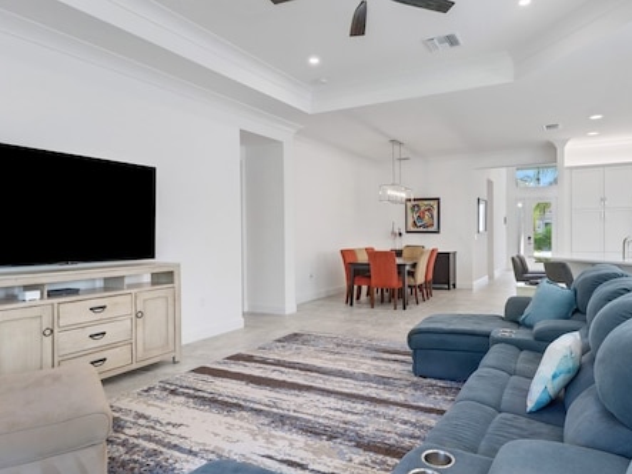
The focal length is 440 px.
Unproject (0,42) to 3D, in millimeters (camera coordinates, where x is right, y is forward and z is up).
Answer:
(-2309, 3544, 1427)

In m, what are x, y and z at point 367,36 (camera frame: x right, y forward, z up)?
(0.50, 4.26, 1.90)

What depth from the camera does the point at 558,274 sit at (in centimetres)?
492

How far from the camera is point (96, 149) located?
413cm

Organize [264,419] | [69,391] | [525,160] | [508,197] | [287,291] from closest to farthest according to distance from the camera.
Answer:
[69,391], [264,419], [287,291], [525,160], [508,197]

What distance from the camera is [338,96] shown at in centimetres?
565

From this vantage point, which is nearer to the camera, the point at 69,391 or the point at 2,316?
the point at 69,391

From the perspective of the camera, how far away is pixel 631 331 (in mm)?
1256

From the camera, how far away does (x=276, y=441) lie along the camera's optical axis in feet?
8.20

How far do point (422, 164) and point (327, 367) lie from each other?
6652 mm

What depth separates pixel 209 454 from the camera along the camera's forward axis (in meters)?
2.39

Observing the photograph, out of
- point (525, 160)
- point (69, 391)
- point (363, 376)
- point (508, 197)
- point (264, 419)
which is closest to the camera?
point (69, 391)

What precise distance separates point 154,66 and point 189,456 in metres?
3.52

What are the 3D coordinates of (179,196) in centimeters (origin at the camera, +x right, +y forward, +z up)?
(-145, 491, 43)

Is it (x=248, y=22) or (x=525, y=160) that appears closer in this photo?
(x=248, y=22)

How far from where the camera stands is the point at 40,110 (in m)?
3.75

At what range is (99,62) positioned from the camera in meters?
4.13

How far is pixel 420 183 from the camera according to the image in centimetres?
955

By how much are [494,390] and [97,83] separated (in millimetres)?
4071

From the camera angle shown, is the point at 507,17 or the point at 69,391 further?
the point at 507,17

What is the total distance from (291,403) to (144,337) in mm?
1569

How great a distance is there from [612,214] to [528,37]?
4.45 metres

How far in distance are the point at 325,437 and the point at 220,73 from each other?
3.60 meters
